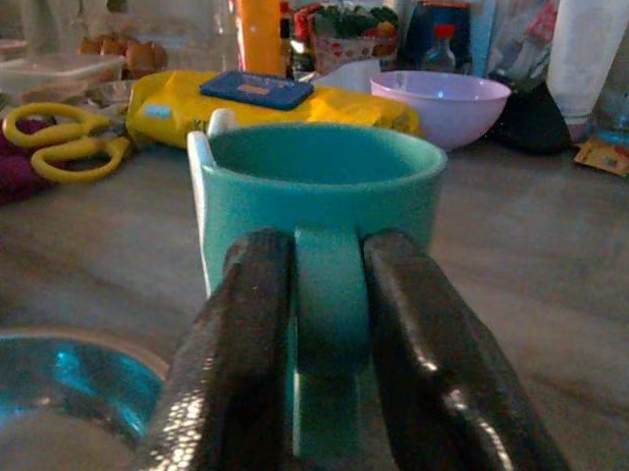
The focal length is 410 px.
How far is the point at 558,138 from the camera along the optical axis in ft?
1.33

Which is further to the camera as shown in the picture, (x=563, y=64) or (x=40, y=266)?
(x=563, y=64)

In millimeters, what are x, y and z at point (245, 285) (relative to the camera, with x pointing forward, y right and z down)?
(71, -12, 9)

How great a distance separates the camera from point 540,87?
0.40 m

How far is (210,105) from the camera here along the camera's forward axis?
0.35m

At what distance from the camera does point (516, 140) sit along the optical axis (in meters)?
0.41

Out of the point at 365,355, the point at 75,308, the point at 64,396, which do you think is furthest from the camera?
the point at 75,308

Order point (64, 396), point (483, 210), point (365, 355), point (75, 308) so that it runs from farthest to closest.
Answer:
point (483, 210) → point (75, 308) → point (64, 396) → point (365, 355)

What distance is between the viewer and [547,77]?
1.394 feet

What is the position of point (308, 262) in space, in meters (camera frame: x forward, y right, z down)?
(0.086, -0.001, 0.005)

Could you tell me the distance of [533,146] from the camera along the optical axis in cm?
40.9

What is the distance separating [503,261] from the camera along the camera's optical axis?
0.25 meters

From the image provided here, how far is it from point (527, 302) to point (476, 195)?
0.438 feet

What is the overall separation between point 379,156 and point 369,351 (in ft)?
0.35

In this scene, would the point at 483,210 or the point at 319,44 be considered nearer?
the point at 483,210

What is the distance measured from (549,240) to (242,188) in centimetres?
24.2

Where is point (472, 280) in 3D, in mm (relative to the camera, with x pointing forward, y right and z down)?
(232, 88, 25)

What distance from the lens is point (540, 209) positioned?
31.3 cm

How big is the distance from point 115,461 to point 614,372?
7.74 inches

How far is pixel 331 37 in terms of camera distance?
0.46 metres

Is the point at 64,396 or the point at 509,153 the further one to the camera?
the point at 509,153

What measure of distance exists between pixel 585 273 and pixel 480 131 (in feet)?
0.65

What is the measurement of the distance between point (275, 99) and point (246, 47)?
17.3cm
